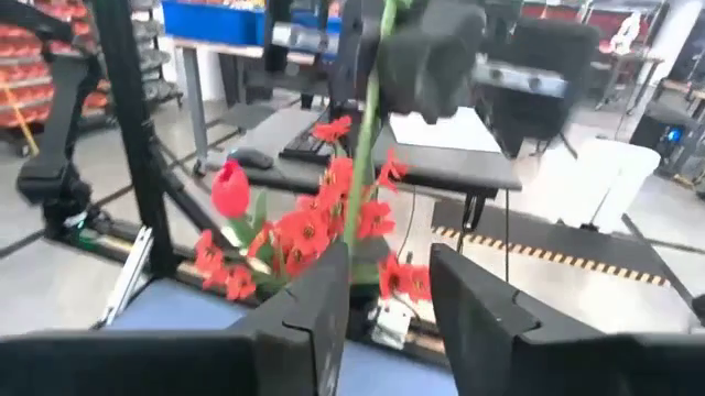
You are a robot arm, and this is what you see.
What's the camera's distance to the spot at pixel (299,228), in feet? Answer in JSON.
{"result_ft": 1.0}
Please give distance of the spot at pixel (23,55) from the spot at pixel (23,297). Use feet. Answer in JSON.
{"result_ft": 7.0}
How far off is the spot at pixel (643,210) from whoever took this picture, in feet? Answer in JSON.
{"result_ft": 10.3}
